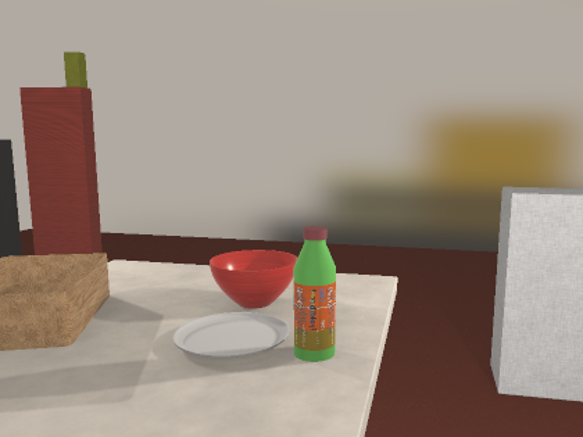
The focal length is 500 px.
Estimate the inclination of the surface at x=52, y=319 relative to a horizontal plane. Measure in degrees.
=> 90°
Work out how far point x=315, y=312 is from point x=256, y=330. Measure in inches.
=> 6 in
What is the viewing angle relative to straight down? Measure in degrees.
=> 81°
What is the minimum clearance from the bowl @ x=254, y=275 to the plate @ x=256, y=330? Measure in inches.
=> 1 in
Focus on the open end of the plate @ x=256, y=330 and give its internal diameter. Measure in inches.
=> 6 in
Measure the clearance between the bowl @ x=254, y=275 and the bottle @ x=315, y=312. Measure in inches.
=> 5 in
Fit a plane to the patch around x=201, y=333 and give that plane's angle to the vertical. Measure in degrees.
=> 88°
